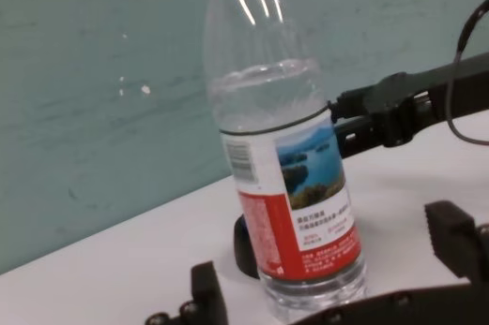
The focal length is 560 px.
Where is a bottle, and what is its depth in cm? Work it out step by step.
Pixel: (268, 103)
Opposite edges: (221, 137), (328, 106)
Size in pixels = √((328 - 221)² + (137 - 106)²) = 111 px
Actual size ≈ 5.9 cm
Depth = focal length · actual size / size in pixels = 560 · 5.9 / 111 = 29.8 cm
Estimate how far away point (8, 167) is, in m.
0.530
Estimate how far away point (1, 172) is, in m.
0.527
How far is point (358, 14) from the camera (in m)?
0.693
